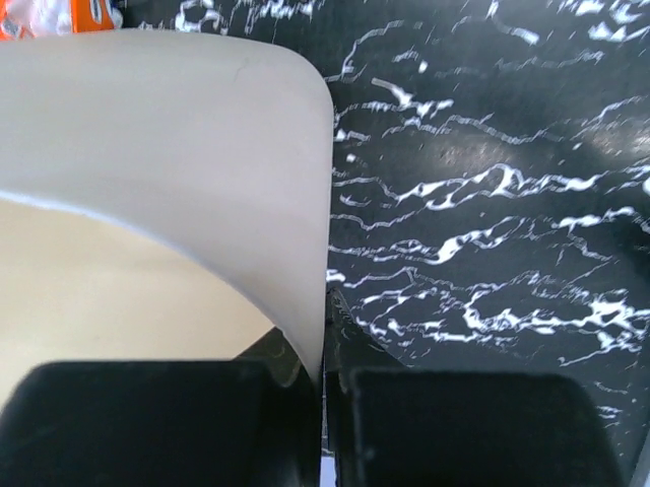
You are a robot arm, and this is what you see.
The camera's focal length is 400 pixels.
When point [561, 306] and point [336, 73] are compared by distance to the camera, the closer is point [336, 73].
From where the picture was taken, point [472, 152] is about 32.0 cm away.
Point [452, 201] has a depth from the camera of 34.2 cm.
Measured point to point, point [561, 306] and point [591, 185] are 11.8 cm apart.
Point [591, 185] appears at a camera distance of 31.2 cm.
The distance of point [336, 73] from point [382, 195] is about 10.8 cm.
The distance from the camera to point [382, 195] is 35.3 cm.
From the lens, point [626, 283] is about 34.2 cm away.
